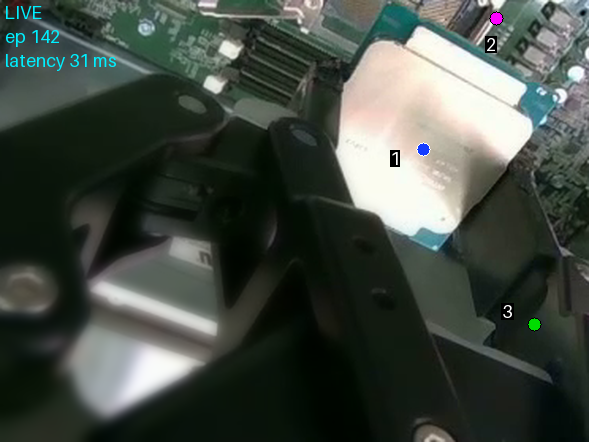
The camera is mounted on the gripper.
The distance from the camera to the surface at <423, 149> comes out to 14.8 cm.
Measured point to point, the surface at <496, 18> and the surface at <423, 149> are 16.6 cm apart.
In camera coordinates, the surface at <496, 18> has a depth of 28.0 cm.
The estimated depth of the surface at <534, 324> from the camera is 11.4 cm.
